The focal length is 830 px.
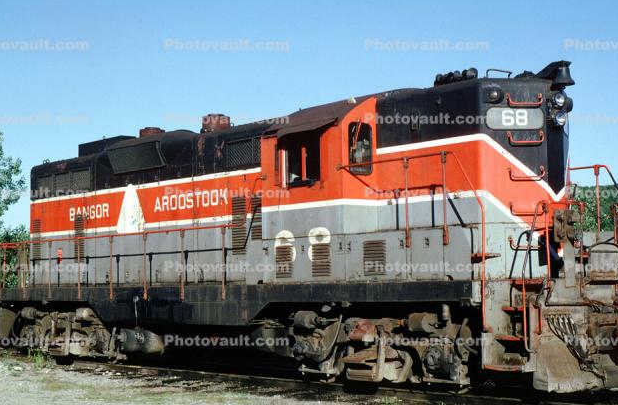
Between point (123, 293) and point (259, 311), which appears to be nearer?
point (259, 311)

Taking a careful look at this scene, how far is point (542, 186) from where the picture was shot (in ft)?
33.2

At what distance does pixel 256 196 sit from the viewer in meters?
11.8

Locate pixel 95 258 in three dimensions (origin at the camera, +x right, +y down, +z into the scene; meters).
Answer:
(-3.81, 1.00, 14.97)

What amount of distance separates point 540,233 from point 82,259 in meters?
8.82

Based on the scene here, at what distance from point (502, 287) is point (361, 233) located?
6.59ft

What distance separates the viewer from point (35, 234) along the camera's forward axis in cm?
1666

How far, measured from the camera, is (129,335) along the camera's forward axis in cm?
1365

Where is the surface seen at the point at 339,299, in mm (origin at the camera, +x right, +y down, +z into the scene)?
(379, 1202, 10294)

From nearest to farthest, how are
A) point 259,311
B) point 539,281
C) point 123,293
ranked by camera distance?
point 539,281, point 259,311, point 123,293

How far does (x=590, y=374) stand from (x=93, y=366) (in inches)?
359

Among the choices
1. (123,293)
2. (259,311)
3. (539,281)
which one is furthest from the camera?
(123,293)

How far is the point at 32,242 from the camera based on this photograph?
54.4 feet

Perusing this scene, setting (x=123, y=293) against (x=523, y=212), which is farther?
(x=123, y=293)

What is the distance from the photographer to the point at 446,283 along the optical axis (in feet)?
30.5

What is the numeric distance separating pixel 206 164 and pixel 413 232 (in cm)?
427

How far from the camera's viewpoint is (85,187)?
15450mm

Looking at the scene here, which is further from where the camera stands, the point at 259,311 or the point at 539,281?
the point at 259,311

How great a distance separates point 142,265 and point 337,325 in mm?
4555

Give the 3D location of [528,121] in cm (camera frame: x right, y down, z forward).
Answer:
(267, -99, 1002)

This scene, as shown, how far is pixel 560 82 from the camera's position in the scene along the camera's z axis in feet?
32.8

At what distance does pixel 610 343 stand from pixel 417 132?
3.42 m

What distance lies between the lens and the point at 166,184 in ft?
45.0
